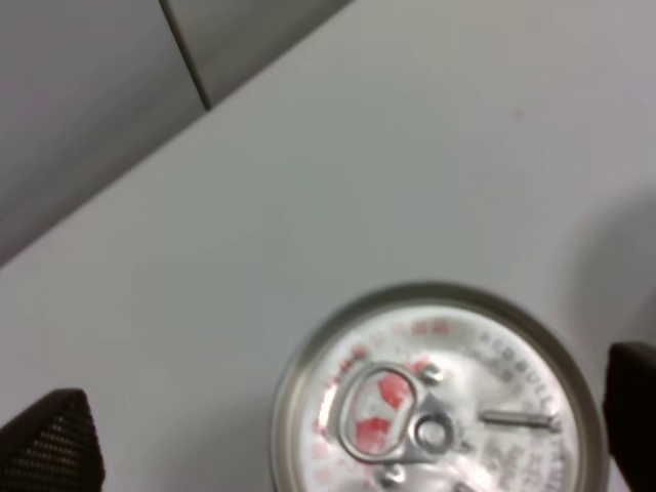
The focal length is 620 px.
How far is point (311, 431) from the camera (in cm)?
11.4
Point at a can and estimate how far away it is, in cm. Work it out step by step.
Pixel: (432, 386)
Endpoints: (278, 387), (588, 387)
Apparent size = 588 - 278 = 310 px
Physical size ≈ 5.6 cm
Distance = focal length * physical size / apparent size = 620 * 5.6 / 310 = 11.2 cm
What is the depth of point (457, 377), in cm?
11.6
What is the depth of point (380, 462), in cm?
11.1
